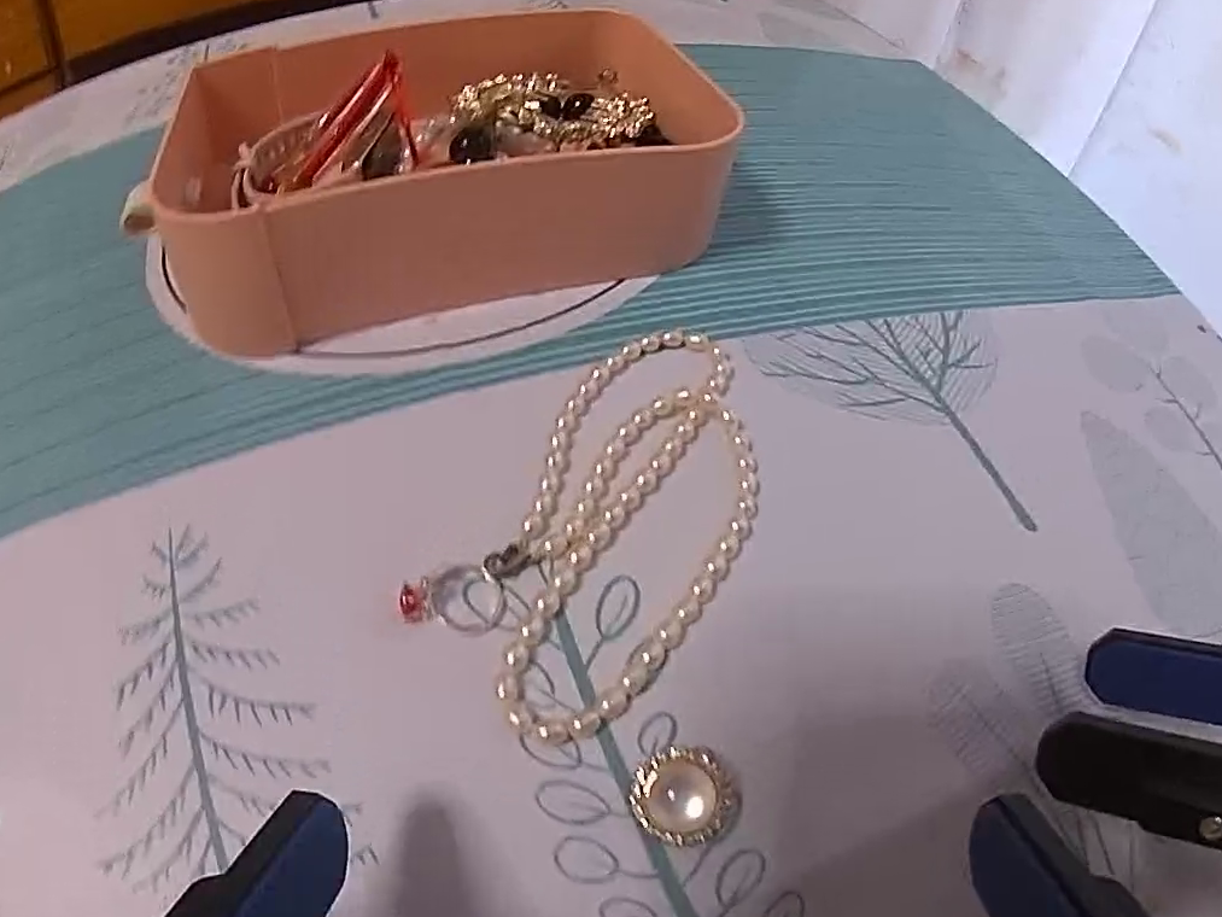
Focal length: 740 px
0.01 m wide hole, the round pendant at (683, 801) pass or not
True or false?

false

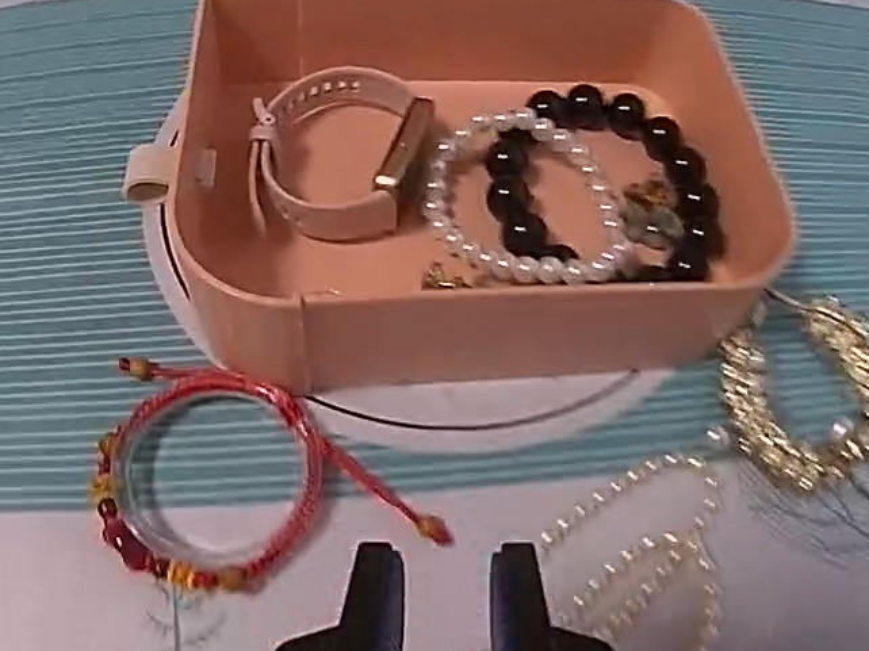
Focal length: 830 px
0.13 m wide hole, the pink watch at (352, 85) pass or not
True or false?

true

